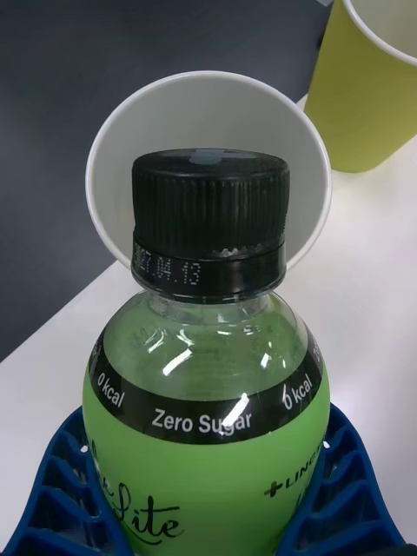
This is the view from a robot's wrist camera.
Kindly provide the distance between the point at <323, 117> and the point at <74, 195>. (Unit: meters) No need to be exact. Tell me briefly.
Straight line: 1.0 metres.
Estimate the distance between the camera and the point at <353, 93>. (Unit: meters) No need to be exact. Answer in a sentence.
It's about 0.4 metres away.
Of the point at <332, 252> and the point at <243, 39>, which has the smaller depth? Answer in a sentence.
The point at <332, 252> is nearer the lens.
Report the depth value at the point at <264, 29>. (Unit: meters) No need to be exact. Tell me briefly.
Estimated at 1.5 metres.
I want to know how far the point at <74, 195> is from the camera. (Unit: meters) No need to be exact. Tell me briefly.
Around 1.3 metres.
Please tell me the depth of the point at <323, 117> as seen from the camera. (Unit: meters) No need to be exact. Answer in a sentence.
I'd say 0.5 metres.
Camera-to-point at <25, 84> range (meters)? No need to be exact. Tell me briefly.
About 1.4 metres from the camera.
